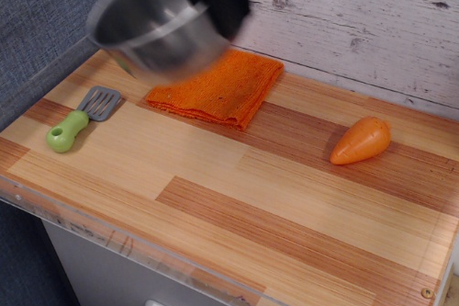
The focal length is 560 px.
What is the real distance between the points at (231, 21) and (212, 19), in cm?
2.1
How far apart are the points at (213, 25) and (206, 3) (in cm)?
1.8
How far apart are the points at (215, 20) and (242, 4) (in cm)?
2.3
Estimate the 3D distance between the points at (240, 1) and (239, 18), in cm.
1.2
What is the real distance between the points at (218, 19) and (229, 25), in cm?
2.0
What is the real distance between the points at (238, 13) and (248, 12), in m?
0.01
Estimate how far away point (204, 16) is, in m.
0.38
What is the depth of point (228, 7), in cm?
35.2
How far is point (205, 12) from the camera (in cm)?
37.2
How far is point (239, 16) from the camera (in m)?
0.38
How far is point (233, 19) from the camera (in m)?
0.36
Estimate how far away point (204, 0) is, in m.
0.37
